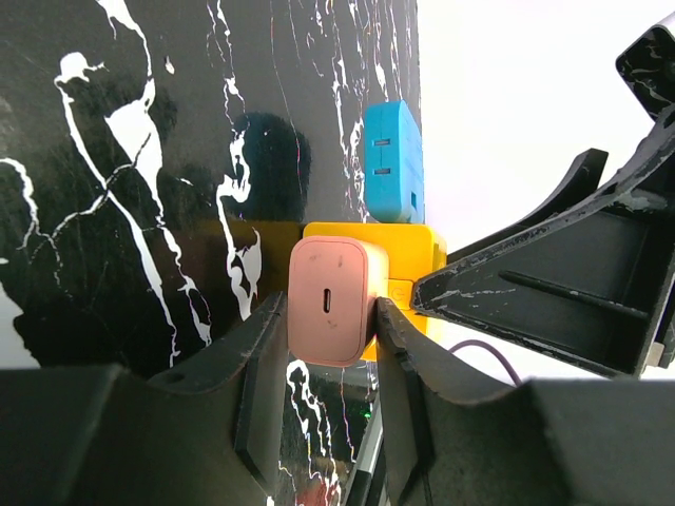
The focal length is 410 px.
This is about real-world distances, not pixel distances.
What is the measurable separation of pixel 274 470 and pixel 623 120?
54.4 centimetres

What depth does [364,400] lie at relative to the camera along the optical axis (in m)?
0.30

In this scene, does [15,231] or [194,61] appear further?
[194,61]

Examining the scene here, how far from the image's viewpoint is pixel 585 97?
0.47 m

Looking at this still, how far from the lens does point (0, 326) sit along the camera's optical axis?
7.2 centimetres

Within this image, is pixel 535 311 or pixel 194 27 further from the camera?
pixel 535 311

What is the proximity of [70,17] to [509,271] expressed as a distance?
0.15 m

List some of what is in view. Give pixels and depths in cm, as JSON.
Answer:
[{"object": "pink plug", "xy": [329, 299], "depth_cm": 13.4}, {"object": "yellow socket", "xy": [406, 253], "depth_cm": 17.0}]

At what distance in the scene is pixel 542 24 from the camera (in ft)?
1.46

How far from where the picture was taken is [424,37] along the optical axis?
0.48 m

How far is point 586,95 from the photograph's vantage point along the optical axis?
1.536 ft

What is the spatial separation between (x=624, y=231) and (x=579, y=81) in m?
0.41

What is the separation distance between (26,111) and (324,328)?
9.4cm

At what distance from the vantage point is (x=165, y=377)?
2.99 inches

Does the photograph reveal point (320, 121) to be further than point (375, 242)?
Yes

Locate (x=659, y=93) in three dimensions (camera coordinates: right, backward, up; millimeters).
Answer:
(153, -194, 78)

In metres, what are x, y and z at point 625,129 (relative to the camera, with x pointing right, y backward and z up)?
(0.335, -0.475, 0.149)

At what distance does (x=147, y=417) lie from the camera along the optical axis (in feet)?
0.14
